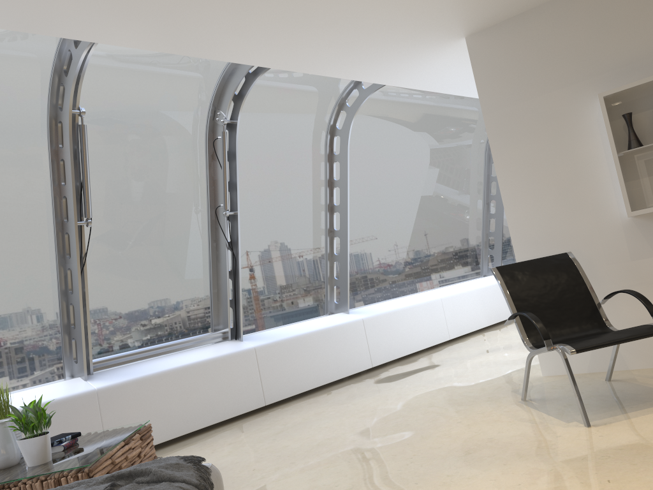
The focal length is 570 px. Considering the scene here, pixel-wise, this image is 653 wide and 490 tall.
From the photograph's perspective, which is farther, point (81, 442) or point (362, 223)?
point (362, 223)

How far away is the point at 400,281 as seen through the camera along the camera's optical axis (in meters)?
7.84

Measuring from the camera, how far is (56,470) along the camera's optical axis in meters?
2.82

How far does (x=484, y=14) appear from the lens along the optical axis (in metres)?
4.45

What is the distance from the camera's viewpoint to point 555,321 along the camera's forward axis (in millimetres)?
3876

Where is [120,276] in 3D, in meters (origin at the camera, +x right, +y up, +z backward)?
(-1.86, -0.28, -5.09)

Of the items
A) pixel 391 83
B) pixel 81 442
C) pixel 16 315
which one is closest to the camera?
pixel 81 442

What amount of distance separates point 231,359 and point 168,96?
8.17 ft

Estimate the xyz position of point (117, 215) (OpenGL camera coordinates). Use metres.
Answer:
(-1.85, 0.26, -5.02)

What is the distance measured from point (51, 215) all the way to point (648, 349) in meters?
4.76

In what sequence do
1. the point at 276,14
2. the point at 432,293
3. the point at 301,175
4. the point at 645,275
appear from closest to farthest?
the point at 276,14 → the point at 645,275 → the point at 301,175 → the point at 432,293

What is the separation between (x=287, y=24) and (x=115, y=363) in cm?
319

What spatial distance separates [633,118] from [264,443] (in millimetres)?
3561

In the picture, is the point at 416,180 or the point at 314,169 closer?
the point at 314,169

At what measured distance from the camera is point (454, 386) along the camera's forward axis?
193 inches

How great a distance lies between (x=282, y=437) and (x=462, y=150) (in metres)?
5.67

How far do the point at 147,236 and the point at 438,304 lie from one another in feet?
13.1

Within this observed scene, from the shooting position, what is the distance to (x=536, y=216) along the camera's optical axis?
4561mm

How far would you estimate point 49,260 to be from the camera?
466 cm

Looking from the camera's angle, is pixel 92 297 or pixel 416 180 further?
pixel 416 180

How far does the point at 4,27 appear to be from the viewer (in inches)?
130

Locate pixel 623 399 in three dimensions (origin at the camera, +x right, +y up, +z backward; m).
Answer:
(1.86, -0.96, -3.54)

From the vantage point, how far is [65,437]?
3380 mm
